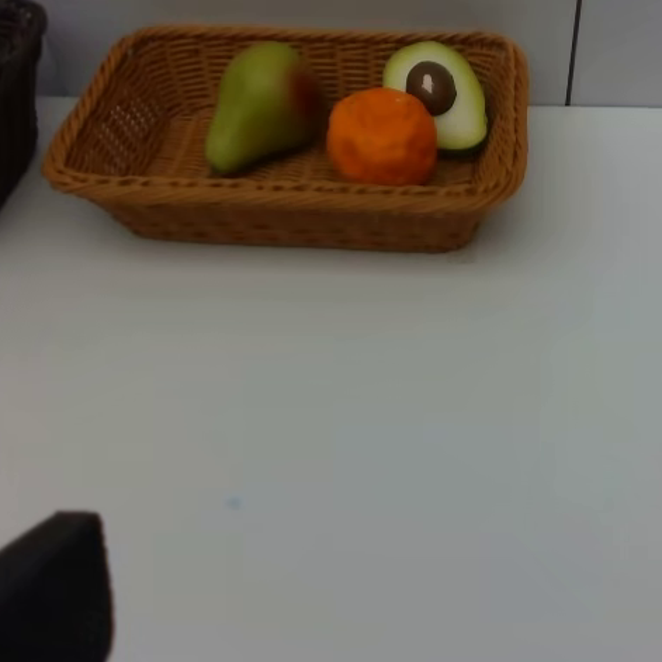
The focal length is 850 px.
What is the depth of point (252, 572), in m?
0.410
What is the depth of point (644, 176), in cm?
61.0
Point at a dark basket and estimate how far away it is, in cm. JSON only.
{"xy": [3, 104], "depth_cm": 55.4}
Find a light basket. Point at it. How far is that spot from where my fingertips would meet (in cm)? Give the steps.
Where the fingertips would meet: at (455, 552), depth ≈ 12.0 cm
Light basket: at (284, 212), depth ≈ 52.2 cm
Ahead = object depth − fingertip depth = 52.2 − 12.0 = 40.2 cm
Right of the fingertips ≈ -9.0 cm
Down from the fingertips ≈ -10.6 cm
Total distance = √(ahead² + right² + down²) = √(40.2² + (-9.0)² + (-10.6)²) = 42.5 cm
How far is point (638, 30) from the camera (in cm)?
61.6
